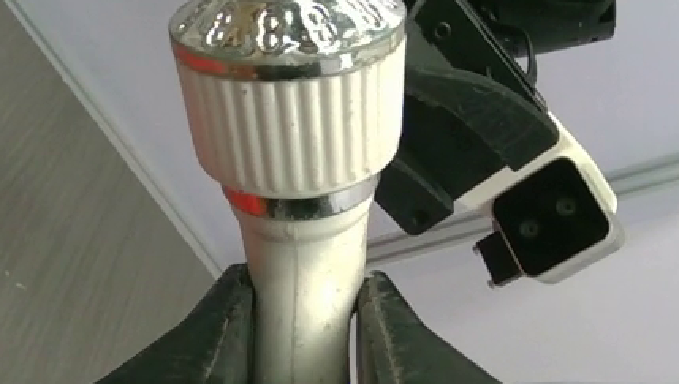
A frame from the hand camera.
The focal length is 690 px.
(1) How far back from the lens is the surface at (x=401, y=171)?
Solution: about 0.265 meters
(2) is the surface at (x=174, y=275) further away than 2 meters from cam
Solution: no
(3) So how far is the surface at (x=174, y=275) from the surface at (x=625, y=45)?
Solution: about 0.592 meters
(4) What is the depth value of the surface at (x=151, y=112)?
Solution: about 0.873 meters
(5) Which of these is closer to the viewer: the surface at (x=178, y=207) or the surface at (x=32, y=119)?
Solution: the surface at (x=32, y=119)
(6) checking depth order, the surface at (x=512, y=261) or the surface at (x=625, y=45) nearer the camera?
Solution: the surface at (x=512, y=261)
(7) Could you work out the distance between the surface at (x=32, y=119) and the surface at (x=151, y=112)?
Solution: about 0.213 meters
